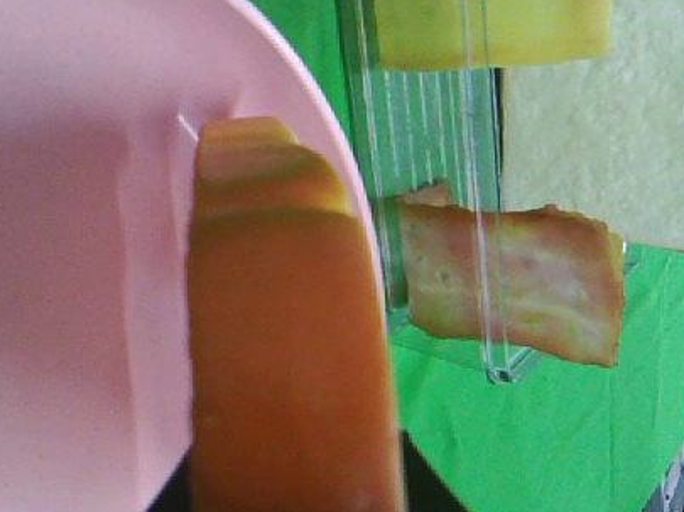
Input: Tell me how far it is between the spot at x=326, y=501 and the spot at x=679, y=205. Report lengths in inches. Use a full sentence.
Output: Taking depth into account, the spot at x=326, y=501 and the spot at x=679, y=205 are 11.0 inches apart.
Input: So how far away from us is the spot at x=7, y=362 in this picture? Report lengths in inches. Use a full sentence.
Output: The spot at x=7, y=362 sits 6.6 inches from the camera.
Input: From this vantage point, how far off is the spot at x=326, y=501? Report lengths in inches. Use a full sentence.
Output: From where the picture was taken, the spot at x=326, y=501 is about 2.8 inches away.
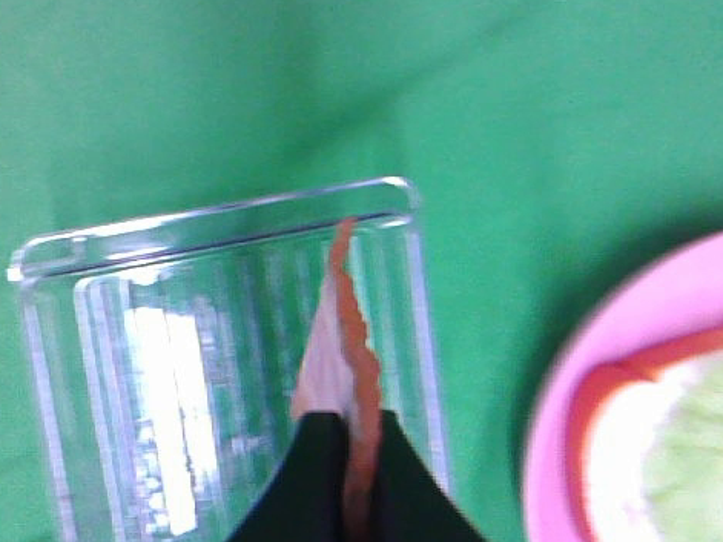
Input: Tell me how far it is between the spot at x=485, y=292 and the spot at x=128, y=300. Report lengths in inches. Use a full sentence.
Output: Taking depth into account, the spot at x=485, y=292 and the spot at x=128, y=300 are 5.7 inches apart.
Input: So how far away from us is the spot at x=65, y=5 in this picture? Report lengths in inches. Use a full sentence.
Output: The spot at x=65, y=5 sits 10.8 inches from the camera.
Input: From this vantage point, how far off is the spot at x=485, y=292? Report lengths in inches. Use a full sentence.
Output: From where the picture was taken, the spot at x=485, y=292 is about 12.4 inches away.
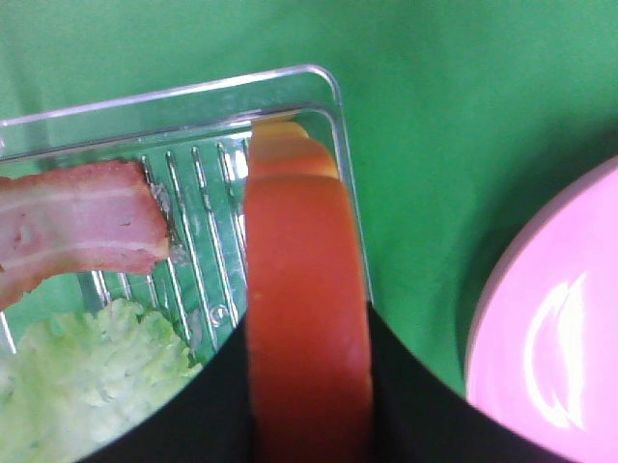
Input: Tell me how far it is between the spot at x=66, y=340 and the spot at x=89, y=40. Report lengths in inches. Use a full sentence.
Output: Taking depth into account, the spot at x=66, y=340 and the spot at x=89, y=40 are 4.8 inches apart.
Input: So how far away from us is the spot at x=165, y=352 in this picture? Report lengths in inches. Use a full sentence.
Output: The spot at x=165, y=352 sits 8.7 inches from the camera.
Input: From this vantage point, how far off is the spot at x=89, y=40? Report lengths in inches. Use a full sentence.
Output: From where the picture was taken, the spot at x=89, y=40 is about 7.6 inches away.
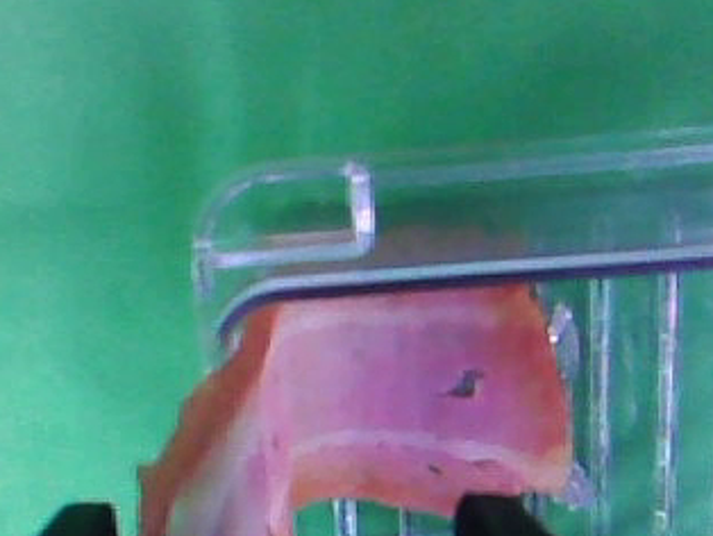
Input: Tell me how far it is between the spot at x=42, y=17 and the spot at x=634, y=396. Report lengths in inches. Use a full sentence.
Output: Taking depth into account, the spot at x=42, y=17 and the spot at x=634, y=396 are 4.5 inches apart.
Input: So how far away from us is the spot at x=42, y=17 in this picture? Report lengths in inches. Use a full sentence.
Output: The spot at x=42, y=17 sits 6.6 inches from the camera.
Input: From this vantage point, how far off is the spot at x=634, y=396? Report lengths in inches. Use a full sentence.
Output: From where the picture was taken, the spot at x=634, y=396 is about 7.6 inches away.
